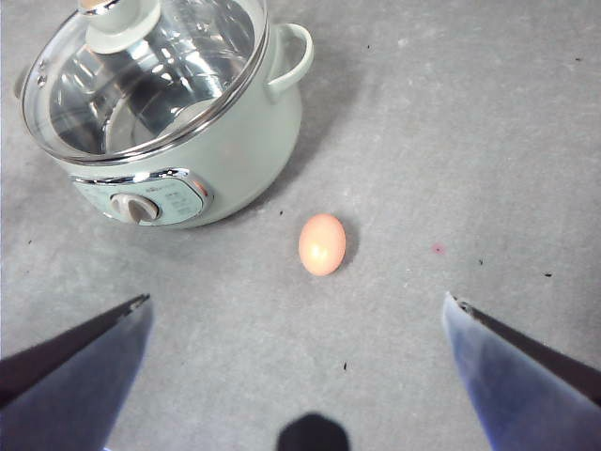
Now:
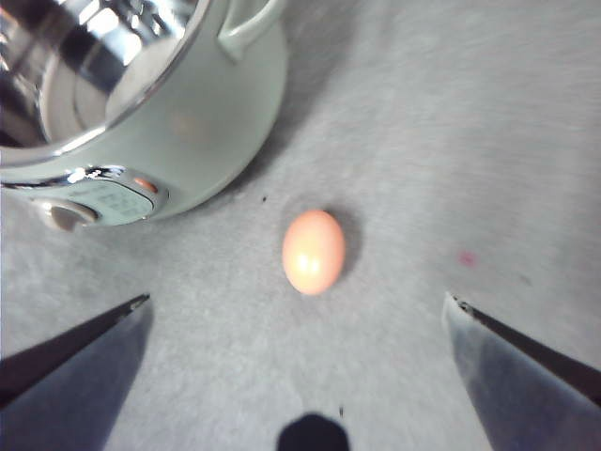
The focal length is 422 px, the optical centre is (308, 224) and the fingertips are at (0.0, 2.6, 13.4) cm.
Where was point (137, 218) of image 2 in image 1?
[187, 217]
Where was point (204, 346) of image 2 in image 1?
[231, 325]
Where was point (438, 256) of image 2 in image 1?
[415, 248]
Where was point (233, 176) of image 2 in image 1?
[260, 191]
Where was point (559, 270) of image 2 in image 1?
[503, 253]
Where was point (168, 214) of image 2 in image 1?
[209, 219]
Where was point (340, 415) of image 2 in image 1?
[343, 371]
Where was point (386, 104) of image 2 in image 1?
[374, 144]
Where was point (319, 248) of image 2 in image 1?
[327, 240]
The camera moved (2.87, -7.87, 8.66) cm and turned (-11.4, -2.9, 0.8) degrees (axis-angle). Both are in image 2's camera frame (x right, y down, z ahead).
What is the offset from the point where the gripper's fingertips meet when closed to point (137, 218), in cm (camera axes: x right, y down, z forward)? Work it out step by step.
Match in image 1: (187, 217)
Lens distortion: small
With the camera's turn undone = (187, 217) rotated by (11.4, 2.9, -0.8) degrees = (207, 134)
Parallax in y = 134 − 218 = -84 px
Pixels from centre = 134 − 224 = -90 px
Depth = (focal length × move down − pixels from centre × move ahead) / parallax = (422 × (-7.87) − (-90) × 8.66) / (-84) = (-3321.14 − (-779.4)) / (-84) = -2541.74 / (-84) = 30.3 cm
Right of the camera = (x − centre x) × depth / focal length = (137 − 308) × 30.3 / 422 = -12.3 cm
Down from the camera = (y − centre y) × depth / focal length = (218 − 224) × 30.3 / 422 = -0.4 cm
Offset = (right, down, depth) − fingertips = (-12.3, -0.4, 30.3) − (0.0, 2.6, 13.4) = (-12.3, -3.0, 16.9) cm
Between the fingers? no
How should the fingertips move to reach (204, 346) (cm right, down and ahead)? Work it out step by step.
Match in image 1: (231, 325)
Lens distortion: small
With the camera's turn undone = (231, 325) rotated by (11.4, 2.9, -0.8) degrees = (256, 240)
Parallax in y = 240 − 346 = -106 px
Pixels from centre = 240 − 224 = 16 px
Depth = (focal length × move down − pixels from centre × move ahead) / parallax = (422 × (-7.87) − 16 × 8.66) / (-106) = (-3321.14 − 138.56) / (-106) = -3459.7 / (-106) = 32.6 cm
Right of the camera = (x − centre x) × depth / focal length = (204 − 308) × 32.6 / 422 = -8.0 cm
Down from the camera = (y − centre y) × depth / focal length = (346 − 224) × 32.6 / 422 = 9.4 cm
Offset = (right, down, depth) − fingertips = (-8.0, 9.4, 32.6) − (0.0, 2.6, 13.4) = (-8.0, 6.8, 19.2) cm
Between the fingers? no
